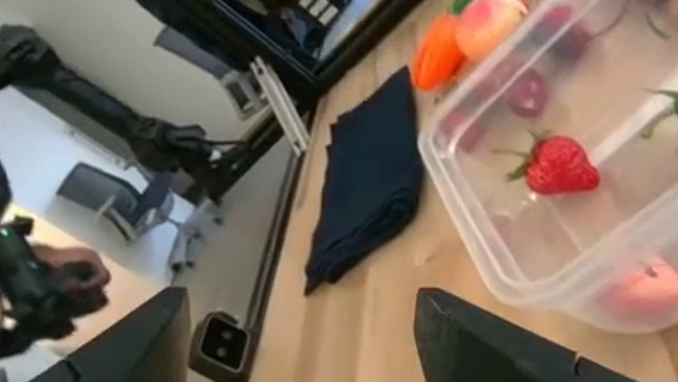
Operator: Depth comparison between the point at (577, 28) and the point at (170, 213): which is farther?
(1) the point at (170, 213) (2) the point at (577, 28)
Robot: (1)
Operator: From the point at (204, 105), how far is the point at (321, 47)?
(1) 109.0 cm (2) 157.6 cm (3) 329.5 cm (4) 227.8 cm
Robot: (3)
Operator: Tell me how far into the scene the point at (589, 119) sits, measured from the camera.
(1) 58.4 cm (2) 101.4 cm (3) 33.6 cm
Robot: (3)
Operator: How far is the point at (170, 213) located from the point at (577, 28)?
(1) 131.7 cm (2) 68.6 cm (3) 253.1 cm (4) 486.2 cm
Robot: (4)
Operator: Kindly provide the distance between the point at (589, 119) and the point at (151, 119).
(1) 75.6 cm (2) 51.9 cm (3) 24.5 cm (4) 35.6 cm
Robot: (1)
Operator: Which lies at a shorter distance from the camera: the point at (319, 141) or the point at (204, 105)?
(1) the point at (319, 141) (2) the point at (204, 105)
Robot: (1)
